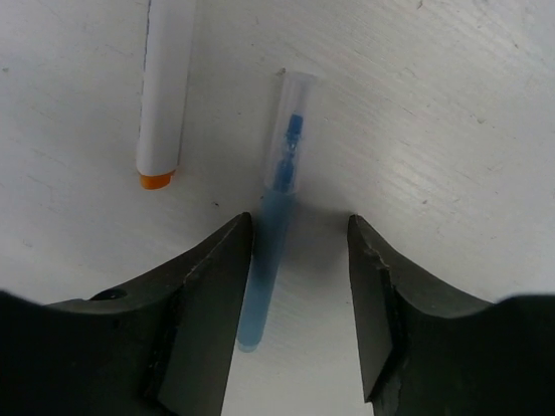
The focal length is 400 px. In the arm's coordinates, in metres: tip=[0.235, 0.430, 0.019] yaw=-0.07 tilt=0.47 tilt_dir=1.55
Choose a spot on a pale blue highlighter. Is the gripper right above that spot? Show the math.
Pale blue highlighter: at (283, 162)
Going straight down, the gripper lands at: (299, 224)
Offset right in the image ≈ -0.005 m
Offset up in the image ≈ 0.028 m
Image right, in the arm's axes = (cos(yaw), sin(yaw)) = (cos(-0.07), sin(-0.07)) = (0.998, -0.070)
Image up, in the arm's axes = (-sin(yaw), cos(yaw)) = (0.070, 0.998)
Move = offset right × image right + offset up × image up = -0.005 × (0.998, -0.070) + 0.028 × (0.070, 0.998) = (-0.003, 0.028) m
Target = tip + move = (0.235, 0.430) + (-0.003, 0.028) = (0.232, 0.458) m
Distance to move = √((-0.003)² + 0.028²) = 0.028 m
Lined up (within 0.02 m)? 0.028 ≥ 0.02, so no
